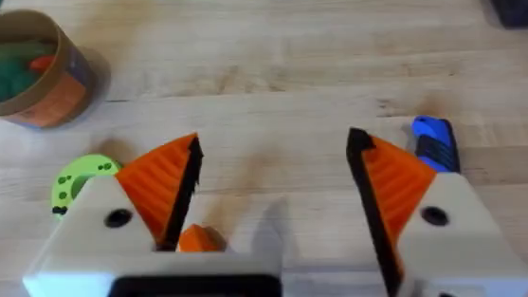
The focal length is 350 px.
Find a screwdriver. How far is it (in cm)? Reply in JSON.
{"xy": [433, 141], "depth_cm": 38.8}
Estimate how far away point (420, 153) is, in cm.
39.1
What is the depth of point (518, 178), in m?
0.403
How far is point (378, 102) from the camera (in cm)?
44.5
